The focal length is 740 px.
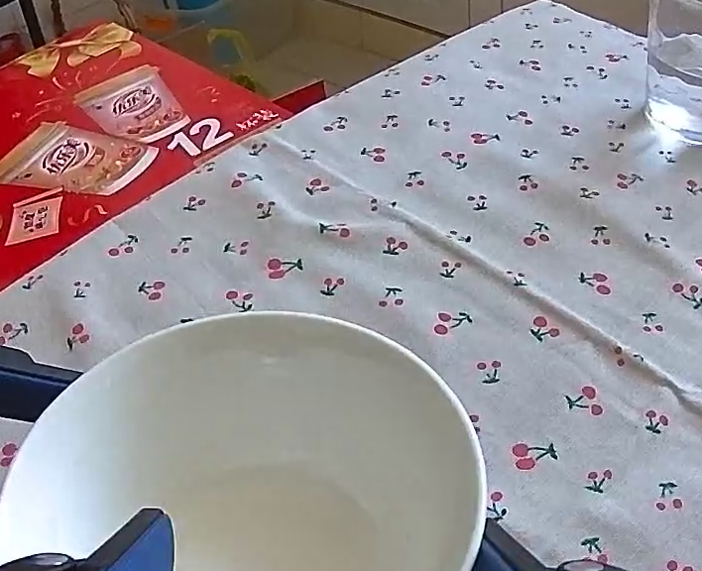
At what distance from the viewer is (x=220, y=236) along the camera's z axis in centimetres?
37.7

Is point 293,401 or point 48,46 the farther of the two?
point 48,46

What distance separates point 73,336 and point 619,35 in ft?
1.476

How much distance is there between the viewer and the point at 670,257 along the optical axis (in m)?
0.345

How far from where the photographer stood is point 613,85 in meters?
0.469

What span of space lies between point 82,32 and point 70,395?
603 mm

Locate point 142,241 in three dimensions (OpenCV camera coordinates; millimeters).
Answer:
(-110, -24, 380)

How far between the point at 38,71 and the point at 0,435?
424 mm

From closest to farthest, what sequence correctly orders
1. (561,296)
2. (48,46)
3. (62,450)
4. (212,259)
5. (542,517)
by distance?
(62,450)
(542,517)
(561,296)
(212,259)
(48,46)

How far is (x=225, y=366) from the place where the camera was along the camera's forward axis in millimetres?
168

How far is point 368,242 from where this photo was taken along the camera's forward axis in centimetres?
36.3

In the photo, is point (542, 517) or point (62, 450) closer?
point (62, 450)

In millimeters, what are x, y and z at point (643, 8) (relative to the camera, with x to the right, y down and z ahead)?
(502, -485, 1142)

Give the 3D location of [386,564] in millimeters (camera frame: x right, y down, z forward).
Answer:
(8, 59, 149)

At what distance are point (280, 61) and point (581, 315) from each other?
151.6 centimetres

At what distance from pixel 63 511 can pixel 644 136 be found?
39.7 centimetres

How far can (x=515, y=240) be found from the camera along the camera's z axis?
0.361 metres

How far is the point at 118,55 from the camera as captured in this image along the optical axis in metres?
0.608

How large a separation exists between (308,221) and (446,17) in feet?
4.137

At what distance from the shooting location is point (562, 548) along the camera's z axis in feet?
0.796

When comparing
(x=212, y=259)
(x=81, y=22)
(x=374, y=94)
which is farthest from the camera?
(x=81, y=22)

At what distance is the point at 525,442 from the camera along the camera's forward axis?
0.906 ft

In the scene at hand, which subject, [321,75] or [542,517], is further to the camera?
[321,75]
